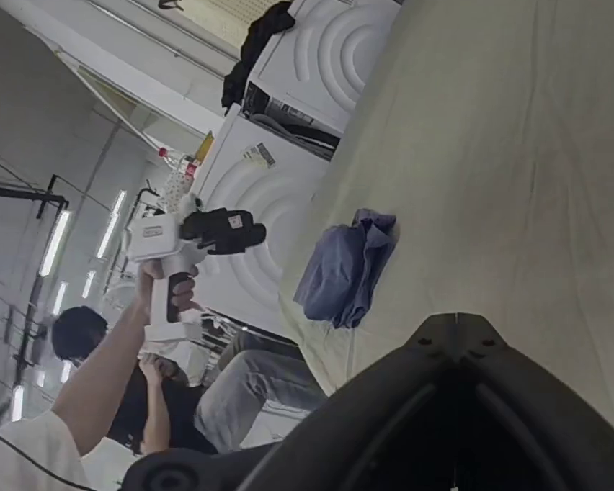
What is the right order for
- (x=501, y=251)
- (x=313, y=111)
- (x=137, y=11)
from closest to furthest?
(x=501, y=251) → (x=313, y=111) → (x=137, y=11)

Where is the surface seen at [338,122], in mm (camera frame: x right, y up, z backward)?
(91, 386, -1260)

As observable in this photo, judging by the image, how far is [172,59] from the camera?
77.91 inches

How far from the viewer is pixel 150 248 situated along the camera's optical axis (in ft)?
2.027

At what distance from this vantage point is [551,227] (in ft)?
0.812

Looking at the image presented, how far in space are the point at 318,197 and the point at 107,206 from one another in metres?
5.680

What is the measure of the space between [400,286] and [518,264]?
0.625 ft

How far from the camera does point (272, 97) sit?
122.3 centimetres

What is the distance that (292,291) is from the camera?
3.171 ft

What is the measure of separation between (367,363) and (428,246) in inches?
6.08

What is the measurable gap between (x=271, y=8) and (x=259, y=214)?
0.690 meters

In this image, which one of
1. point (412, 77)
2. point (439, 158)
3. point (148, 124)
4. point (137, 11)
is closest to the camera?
point (439, 158)

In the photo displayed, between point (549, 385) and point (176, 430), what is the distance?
4.733 feet

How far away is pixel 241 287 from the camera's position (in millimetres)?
1237

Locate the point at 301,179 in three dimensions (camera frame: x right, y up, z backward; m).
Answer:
(-0.018, 0.197, -1.253)

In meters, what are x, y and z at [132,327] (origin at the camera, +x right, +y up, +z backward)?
(-0.278, -0.137, -0.627)

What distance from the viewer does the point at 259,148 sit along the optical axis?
122.5 centimetres

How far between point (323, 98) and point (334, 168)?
0.326 m

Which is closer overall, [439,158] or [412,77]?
[439,158]

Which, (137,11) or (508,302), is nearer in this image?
(508,302)

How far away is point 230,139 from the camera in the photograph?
3.970ft

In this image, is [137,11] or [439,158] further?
[137,11]

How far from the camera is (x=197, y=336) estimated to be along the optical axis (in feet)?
2.030
